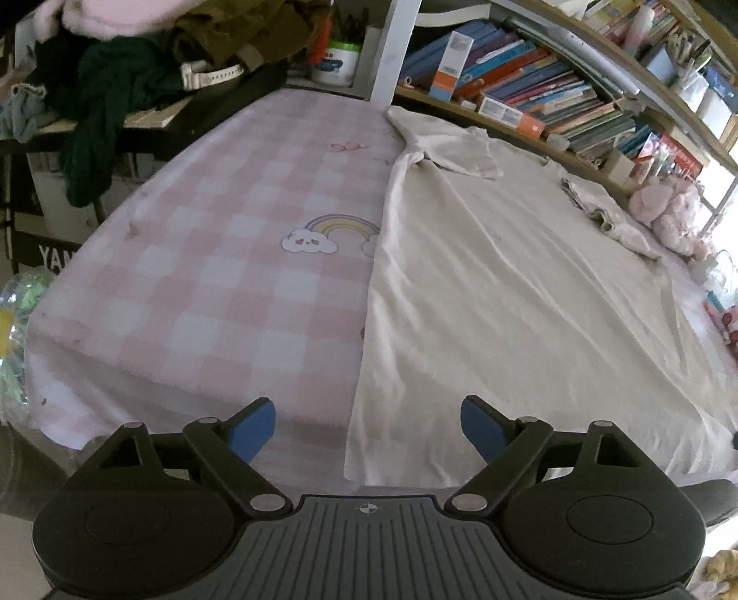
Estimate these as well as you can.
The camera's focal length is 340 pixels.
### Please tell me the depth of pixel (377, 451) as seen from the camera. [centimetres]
16.7

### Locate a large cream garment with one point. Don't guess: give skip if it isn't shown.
(498, 296)

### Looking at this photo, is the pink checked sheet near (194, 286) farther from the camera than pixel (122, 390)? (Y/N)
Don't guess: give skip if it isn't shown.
Y

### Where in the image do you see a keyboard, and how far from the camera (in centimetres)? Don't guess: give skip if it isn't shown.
skip

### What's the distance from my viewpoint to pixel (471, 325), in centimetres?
23.4

